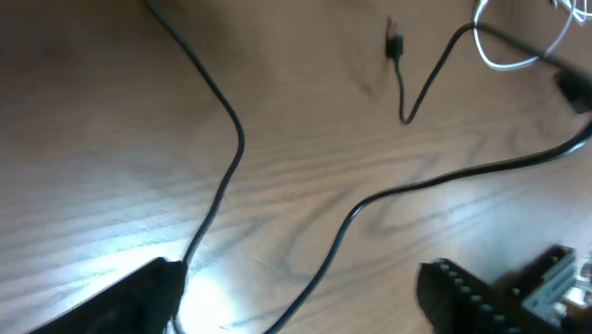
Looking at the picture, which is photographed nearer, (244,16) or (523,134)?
(244,16)

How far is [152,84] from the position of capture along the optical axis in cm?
19.3

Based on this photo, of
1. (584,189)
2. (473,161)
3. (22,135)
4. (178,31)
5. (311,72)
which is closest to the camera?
(22,135)

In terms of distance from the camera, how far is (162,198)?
0.202m

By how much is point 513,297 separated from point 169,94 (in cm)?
46.0

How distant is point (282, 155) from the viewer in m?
0.240

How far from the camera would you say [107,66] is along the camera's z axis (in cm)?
18.1

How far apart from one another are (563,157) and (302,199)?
45.3 cm

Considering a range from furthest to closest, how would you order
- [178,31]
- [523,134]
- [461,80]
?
1. [523,134]
2. [461,80]
3. [178,31]

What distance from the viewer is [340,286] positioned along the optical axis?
278mm

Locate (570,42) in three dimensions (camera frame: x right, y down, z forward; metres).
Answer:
(0.397, -0.180, 0.453)

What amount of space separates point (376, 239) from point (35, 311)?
0.800 feet

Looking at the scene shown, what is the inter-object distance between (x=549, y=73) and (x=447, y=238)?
0.943 feet

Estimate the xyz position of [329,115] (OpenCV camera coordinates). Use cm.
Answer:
(2.7, -4.1, 25.8)

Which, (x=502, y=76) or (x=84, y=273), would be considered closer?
(x=84, y=273)

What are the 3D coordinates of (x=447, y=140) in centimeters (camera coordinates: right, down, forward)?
(15.8, -2.8, 33.3)

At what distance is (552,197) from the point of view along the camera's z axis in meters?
0.465

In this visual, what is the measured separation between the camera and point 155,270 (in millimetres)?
86

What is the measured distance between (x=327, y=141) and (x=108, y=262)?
6.66 inches

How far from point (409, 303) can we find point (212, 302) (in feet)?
0.672

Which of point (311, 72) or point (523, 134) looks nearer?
point (311, 72)

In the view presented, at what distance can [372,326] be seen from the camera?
30.2 centimetres

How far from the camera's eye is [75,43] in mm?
173
